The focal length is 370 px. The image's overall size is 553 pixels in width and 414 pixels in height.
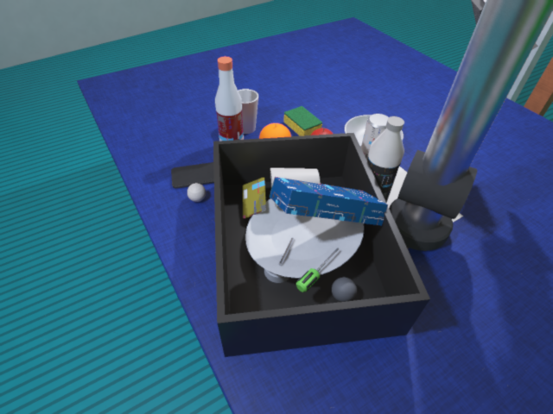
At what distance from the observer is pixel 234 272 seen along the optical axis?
0.683 metres

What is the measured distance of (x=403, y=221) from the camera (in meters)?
0.734

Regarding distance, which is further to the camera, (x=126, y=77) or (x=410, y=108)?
(x=126, y=77)

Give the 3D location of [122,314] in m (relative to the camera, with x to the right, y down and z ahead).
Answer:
(-0.541, 0.377, 1.289)

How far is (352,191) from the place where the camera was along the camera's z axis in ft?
2.195

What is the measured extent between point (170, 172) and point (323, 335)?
527mm

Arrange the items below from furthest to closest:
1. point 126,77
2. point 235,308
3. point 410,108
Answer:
point 126,77
point 410,108
point 235,308

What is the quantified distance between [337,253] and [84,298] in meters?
1.077

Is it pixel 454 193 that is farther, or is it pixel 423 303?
pixel 454 193

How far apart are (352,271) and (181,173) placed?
1.466ft

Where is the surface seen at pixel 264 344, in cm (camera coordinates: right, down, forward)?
(-1.8, 21.1, 56.3)

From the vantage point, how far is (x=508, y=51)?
460 mm

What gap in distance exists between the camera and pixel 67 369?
45.64 inches

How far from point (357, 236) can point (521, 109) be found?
802mm

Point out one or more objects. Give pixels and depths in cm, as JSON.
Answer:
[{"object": "phone", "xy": [193, 175], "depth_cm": 85.4}, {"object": "screwdriver", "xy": [311, 276], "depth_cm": 59.5}, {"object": "ball", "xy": [344, 290], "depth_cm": 61.7}, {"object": "bottle", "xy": [387, 155], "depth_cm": 69.0}]

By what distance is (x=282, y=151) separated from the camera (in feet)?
2.590

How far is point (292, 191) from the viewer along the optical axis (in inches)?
22.22

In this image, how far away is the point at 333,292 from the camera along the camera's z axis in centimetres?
62.9
